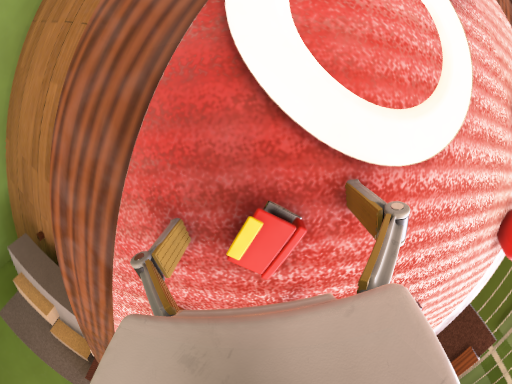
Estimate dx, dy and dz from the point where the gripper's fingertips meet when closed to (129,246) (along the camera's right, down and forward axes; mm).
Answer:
(-145, 43, 11)

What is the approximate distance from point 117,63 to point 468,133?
375 mm

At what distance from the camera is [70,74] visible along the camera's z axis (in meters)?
0.12

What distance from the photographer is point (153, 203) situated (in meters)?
0.16

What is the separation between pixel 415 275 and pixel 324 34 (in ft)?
0.99

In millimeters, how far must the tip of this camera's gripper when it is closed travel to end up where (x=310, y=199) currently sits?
41

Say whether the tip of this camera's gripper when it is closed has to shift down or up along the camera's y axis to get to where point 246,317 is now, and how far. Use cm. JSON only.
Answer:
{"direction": "down", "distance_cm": 1.9}

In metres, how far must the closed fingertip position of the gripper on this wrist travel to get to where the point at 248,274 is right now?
0.07

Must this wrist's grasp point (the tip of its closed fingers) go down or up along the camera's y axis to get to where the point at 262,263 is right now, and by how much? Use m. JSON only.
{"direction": "down", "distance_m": 0.043}

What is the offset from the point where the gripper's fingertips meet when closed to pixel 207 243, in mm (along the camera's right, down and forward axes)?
(-51, 31, 5)

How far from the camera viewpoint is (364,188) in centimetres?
13.4

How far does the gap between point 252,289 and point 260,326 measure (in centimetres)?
17.0

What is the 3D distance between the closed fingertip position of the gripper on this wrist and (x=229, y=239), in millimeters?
40

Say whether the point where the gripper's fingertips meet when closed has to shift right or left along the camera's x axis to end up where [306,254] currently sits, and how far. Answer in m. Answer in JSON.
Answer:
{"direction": "right", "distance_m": 0.041}

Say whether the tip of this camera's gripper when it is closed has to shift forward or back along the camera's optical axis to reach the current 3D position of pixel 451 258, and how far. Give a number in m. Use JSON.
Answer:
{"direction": "forward", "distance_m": 0.020}

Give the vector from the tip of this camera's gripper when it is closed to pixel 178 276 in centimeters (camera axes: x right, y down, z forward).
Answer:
(-9.1, 7.6, 2.2)

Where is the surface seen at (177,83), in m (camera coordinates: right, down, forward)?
(-0.060, -0.082, 0.128)

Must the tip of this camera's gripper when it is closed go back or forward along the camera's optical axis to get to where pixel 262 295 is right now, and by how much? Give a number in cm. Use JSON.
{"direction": "forward", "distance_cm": 2.9}

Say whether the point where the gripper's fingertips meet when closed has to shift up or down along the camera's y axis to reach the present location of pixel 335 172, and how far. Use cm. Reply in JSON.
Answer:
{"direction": "up", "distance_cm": 3.2}

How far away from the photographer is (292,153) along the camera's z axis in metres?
0.15
